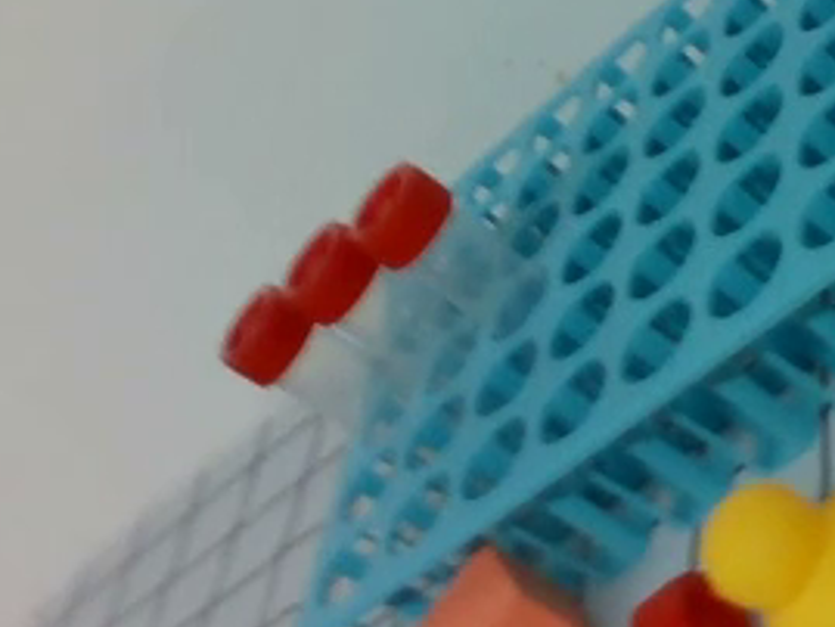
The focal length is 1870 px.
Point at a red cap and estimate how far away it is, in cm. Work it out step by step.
Position in the image: (408, 206)
Opposite edges: (367, 249), (435, 181)
Apparent size = √((435 - 367)² + (249 - 181)²) = 96 px
Physical size ≈ 2.9 cm
Distance from the camera = focal length × physical size / apparent size = 1870 × 2.9 / 96 = 56.5 cm
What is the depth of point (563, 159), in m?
0.615
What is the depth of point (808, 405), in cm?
47.9
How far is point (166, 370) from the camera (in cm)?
82.5
